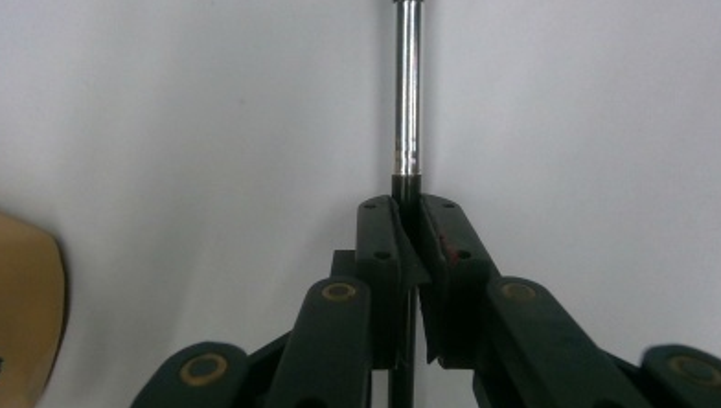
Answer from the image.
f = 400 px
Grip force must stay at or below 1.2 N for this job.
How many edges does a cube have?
A cube has twelve edges.
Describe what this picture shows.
A black two-fingered gripper holds a slim pen-like object above a plain pale surface, with part of a tan object at the left edge.
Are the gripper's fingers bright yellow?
No, they are black
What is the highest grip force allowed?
1.2 N
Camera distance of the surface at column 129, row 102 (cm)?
10.9 cm.
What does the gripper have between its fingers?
A thin black and silver rod
